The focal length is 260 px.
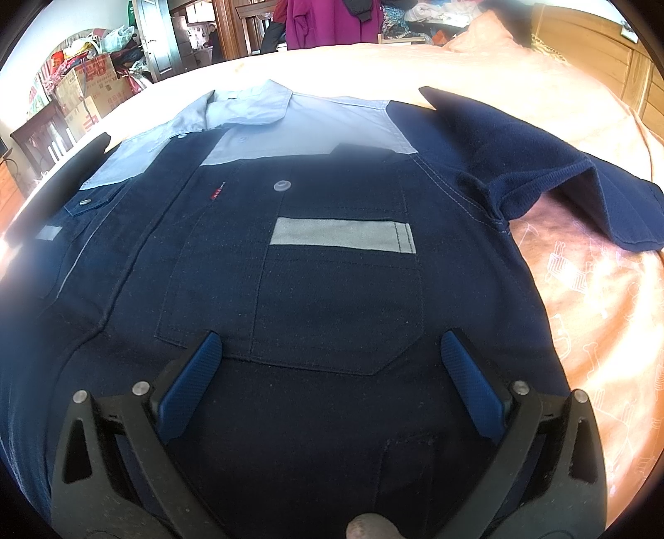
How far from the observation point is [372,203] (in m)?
0.157

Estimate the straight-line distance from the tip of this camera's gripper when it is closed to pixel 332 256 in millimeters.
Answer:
44

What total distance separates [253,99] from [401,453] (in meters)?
0.396

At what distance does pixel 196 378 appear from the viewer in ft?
0.270

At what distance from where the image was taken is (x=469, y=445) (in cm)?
7.7

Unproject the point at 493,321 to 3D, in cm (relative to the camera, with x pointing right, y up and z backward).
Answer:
(8.1, -2.6, -11.1)

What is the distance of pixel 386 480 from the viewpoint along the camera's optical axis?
0.237 ft

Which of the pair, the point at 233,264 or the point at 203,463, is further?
the point at 233,264

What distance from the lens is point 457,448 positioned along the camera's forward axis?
3.06 inches

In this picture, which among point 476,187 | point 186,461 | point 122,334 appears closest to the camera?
point 186,461

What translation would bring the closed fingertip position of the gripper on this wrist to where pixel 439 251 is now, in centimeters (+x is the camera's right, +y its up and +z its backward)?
(5.8, 4.7, -0.6)

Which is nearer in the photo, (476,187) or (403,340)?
(403,340)

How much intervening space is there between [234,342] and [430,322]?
0.092m

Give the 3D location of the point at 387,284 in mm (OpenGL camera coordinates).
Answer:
(27, -7, -125)

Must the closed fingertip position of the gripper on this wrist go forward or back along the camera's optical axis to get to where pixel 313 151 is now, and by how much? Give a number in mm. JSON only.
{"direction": "forward", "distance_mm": 79}

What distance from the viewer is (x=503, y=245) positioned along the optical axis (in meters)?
0.134

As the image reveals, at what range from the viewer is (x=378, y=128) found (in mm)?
229

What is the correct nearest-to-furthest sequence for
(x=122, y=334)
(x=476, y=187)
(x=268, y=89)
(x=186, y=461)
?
(x=186, y=461) < (x=122, y=334) < (x=476, y=187) < (x=268, y=89)

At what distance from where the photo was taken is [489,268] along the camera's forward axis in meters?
0.127

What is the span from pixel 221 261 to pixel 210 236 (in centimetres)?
2.3

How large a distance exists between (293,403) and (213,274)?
0.257 ft

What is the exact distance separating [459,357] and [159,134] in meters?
0.426

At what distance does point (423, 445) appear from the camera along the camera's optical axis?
8.2cm

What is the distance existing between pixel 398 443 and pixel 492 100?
59.6 centimetres

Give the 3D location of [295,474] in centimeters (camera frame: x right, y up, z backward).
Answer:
(-1.4, -7.8, -7.5)

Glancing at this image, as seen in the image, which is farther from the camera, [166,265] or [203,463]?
[166,265]

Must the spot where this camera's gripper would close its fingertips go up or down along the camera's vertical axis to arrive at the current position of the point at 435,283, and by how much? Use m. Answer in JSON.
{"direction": "up", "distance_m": 0.030}
